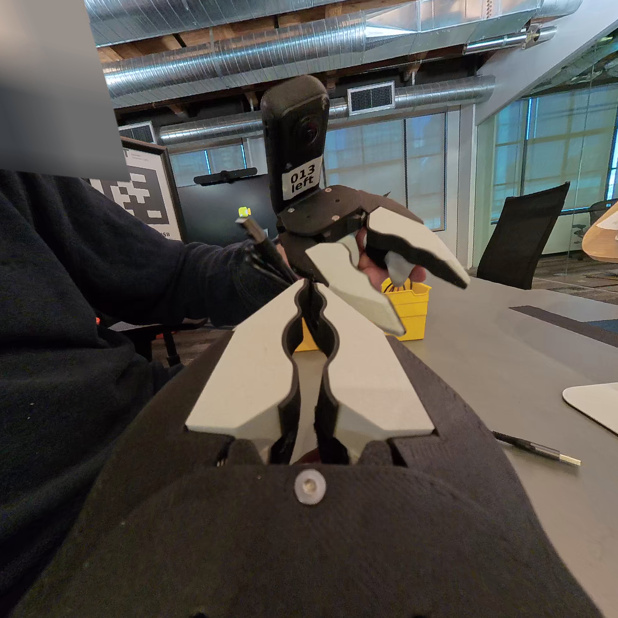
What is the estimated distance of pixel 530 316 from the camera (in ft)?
1.805

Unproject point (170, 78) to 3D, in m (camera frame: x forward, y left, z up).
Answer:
(2.823, 1.509, 2.508)

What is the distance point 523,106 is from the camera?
440.0 centimetres

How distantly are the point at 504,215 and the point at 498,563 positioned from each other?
1.712m

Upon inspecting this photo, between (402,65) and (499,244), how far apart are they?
416.3cm

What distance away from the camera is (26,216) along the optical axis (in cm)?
24.7

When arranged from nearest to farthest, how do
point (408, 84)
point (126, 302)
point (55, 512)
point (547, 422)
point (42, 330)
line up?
point (55, 512), point (42, 330), point (547, 422), point (126, 302), point (408, 84)

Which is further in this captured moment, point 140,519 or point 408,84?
point 408,84

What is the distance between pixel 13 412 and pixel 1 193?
19.3cm

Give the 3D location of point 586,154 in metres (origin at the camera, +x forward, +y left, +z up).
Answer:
(4.547, -4.868, 2.718)

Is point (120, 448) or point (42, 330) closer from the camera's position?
point (120, 448)

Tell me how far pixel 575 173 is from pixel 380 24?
14.971 ft

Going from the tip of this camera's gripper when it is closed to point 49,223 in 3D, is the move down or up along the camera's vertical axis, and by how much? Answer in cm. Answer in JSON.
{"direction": "up", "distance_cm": 7.4}

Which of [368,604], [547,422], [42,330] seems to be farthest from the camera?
[547,422]

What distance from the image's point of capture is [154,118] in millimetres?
4246

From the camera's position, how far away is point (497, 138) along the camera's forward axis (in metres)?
4.557

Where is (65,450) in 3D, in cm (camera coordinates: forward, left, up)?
(20.5, 19.2, -11.2)

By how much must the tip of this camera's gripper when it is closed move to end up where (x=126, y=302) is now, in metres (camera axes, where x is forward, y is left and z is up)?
(0.208, 0.253, -0.005)

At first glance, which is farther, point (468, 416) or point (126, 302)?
point (126, 302)

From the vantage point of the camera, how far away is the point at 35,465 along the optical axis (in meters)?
0.186

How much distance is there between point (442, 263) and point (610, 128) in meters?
7.262

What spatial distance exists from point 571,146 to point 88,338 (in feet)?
23.174

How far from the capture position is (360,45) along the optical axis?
267.2 cm

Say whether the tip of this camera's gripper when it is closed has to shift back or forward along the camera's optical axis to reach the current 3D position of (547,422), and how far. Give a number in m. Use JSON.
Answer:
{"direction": "forward", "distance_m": 0.115}

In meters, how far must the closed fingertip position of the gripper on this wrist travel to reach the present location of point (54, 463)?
0.238

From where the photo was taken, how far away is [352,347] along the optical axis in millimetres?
89

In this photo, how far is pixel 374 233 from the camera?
198 mm
